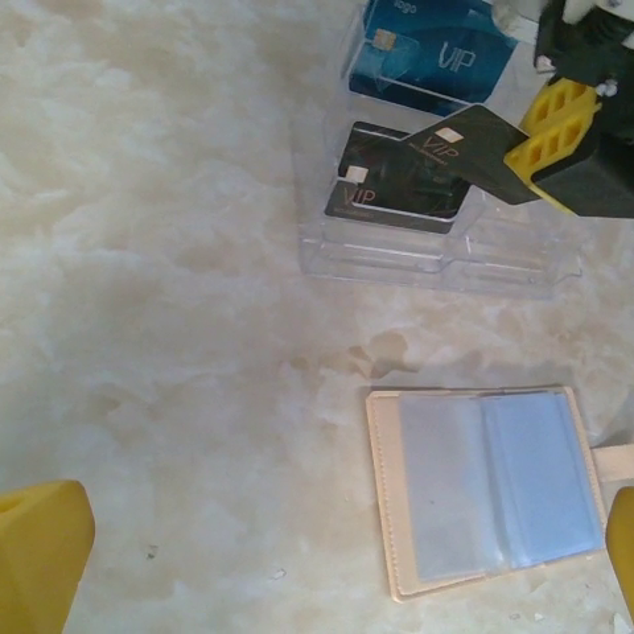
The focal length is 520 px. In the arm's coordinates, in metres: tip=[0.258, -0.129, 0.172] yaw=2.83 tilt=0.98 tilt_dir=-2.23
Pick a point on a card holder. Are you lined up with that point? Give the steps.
Card holder: at (488, 474)
Spot straight below the gripper: (181, 541)
Gap right in the picture ~ 0.165 m
Gap up in the picture ~ 0.038 m
Picture right, in the arm's axes = (cos(yaw), sin(yaw)) = (cos(2.83), sin(2.83)) = (-0.952, 0.307)
Picture up, in the arm's axes = (-sin(yaw), cos(yaw)) = (-0.307, -0.952)
Move = gap right * picture right + gap up * picture up = 0.165 * (-0.952, 0.307) + 0.038 * (-0.307, -0.952) = (-0.169, 0.014) m
Target = tip + move = (0.258, -0.129) + (-0.169, 0.014) = (0.089, -0.115) m
Length of the move = sqrt((-0.169)**2 + 0.014**2) = 0.170 m
Lined up (within 0.02 m)? 0.170 >= 0.02, so no
